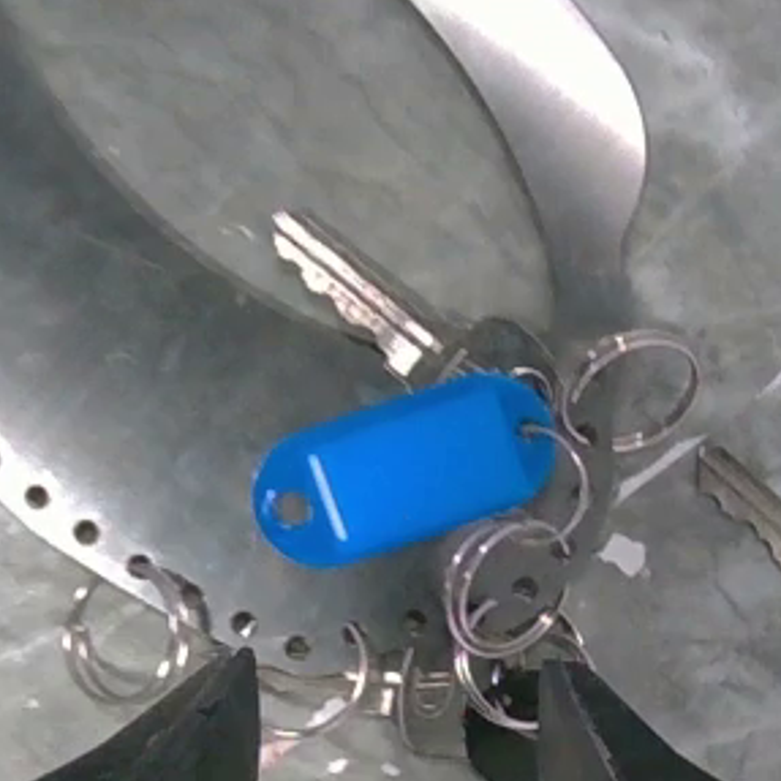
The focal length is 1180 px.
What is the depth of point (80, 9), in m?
0.180
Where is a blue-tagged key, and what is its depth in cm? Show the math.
Position in the image: (387, 474)
Opposite edges: (259, 519), (551, 422)
Span in the image = sqrt((551 - 259)**2 + (519 - 422)**2) = 308 px
Physical span ~ 4.9 cm
Depth = focal length * physical span / span in the image = 1180 * 4.9 / 308 = 18.8 cm
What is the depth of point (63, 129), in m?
0.183
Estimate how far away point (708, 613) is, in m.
0.201
